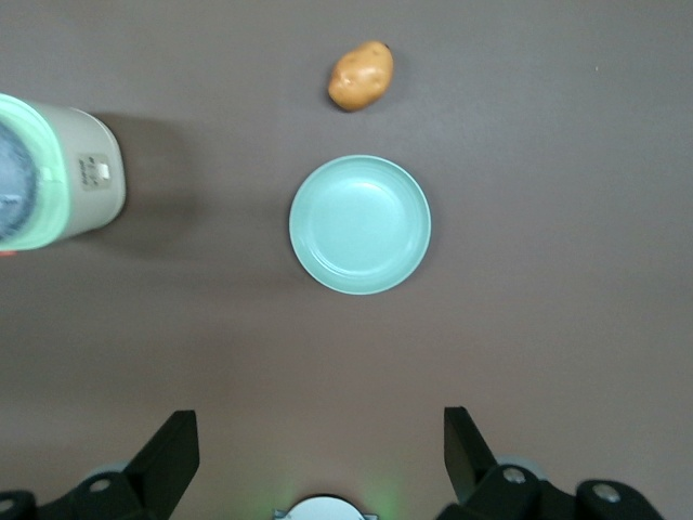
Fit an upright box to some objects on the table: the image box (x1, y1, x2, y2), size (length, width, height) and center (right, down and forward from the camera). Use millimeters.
turquoise plate: [289, 155, 431, 295], [195, 191, 19], [19, -48, 601] mm

